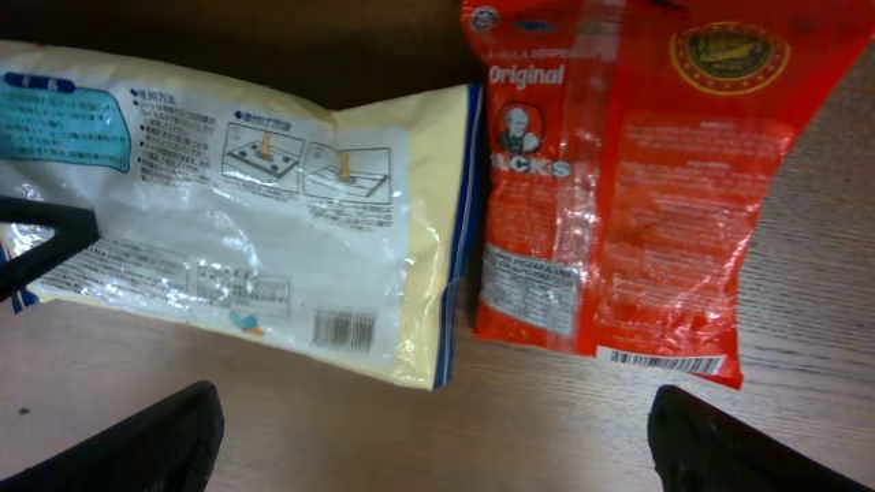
<question>If this photo were flipped horizontally, would the packet seen at [283, 207] appear on the right or left side of the gripper? Answer in JSON.</question>
<answer>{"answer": "right"}</answer>
<question>To push the packet seen at [283, 207] off the nearer of the photo's left and right edges, which side of it do I poke, right or left? Answer in JSON.</question>
<answer>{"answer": "right"}</answer>
<question>For a person standing where the camera is and facing the same way, which hand, left or right, is nearer to the snack bag seen at [658, 96]? Answer in JSON.</question>
<answer>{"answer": "right"}</answer>
